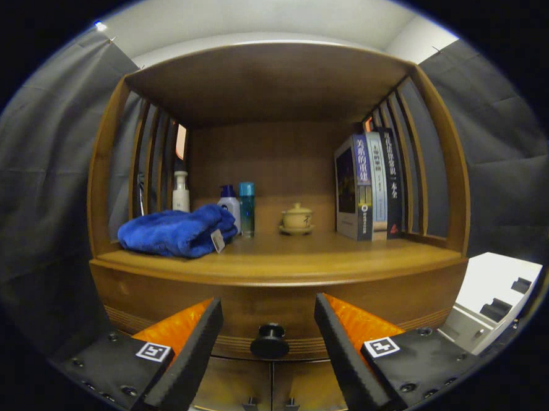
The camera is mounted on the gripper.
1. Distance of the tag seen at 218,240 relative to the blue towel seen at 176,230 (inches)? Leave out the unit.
3.5
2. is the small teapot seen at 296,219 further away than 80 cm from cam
No
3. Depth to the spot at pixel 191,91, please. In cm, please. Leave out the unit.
37.4
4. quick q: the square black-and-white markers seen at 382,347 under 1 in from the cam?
No
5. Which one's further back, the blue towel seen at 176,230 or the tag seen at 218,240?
tag
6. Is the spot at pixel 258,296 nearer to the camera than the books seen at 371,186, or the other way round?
spot at pixel 258,296
